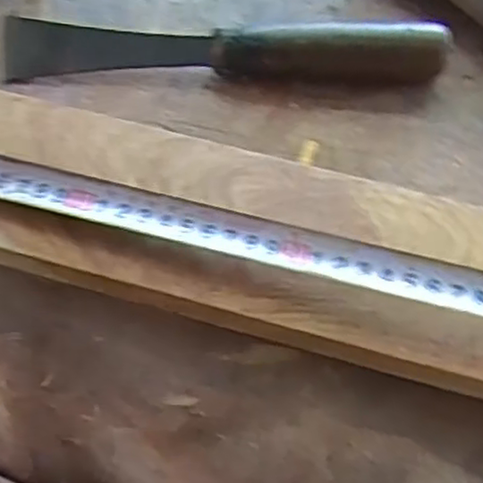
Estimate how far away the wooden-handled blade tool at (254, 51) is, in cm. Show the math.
Edges: (3, 48), (448, 51)
Real size parallel to the image plane: about 24.2 cm
Size in pixels = sqrt((448 - 3)^2 + (51 - 48)^2) = 445 px
Focal length: about 680 px
Depth = focal length * real size / size in pixels = 680 * 24.2 / 445 = 37.0 cm
